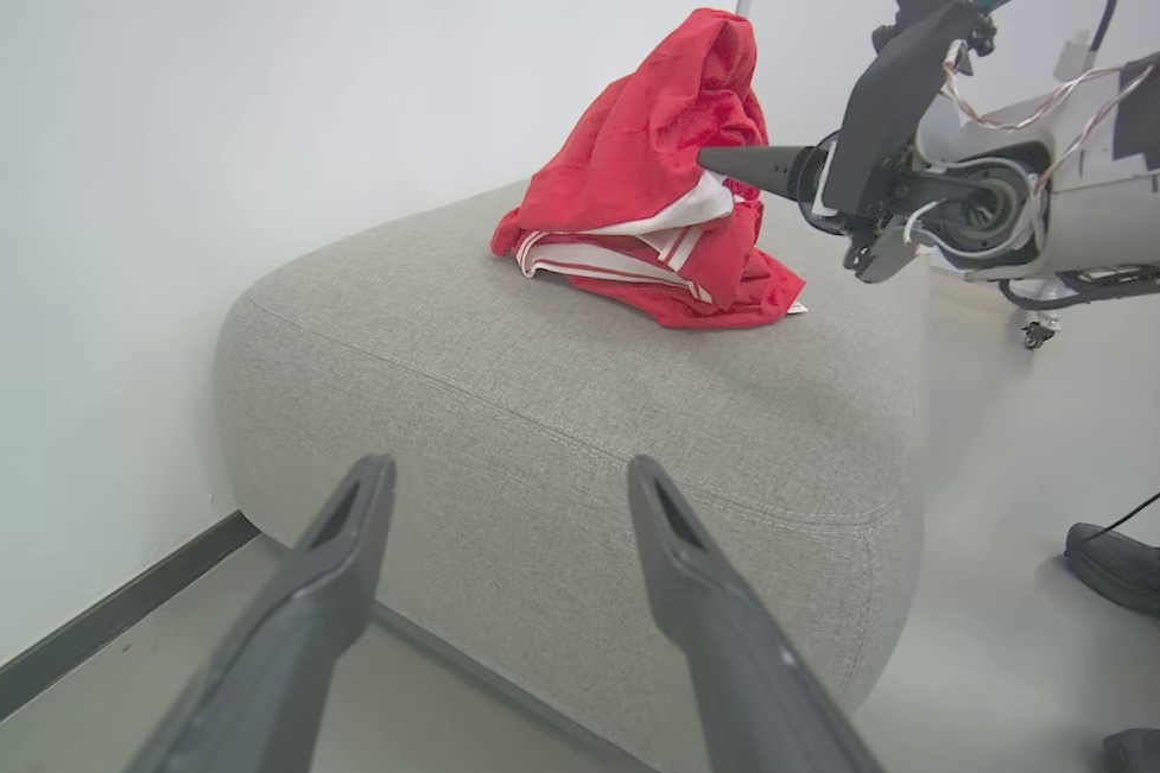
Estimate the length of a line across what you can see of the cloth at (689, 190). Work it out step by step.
True span ≈ 20.5 cm
Endpoints: (588, 110), (802, 280)
Apparent span = sqrt((802 - 588)^2 + (280 - 110)^2) = 273 px
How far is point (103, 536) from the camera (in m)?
0.523
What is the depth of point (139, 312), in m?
0.477
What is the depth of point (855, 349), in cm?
42.6
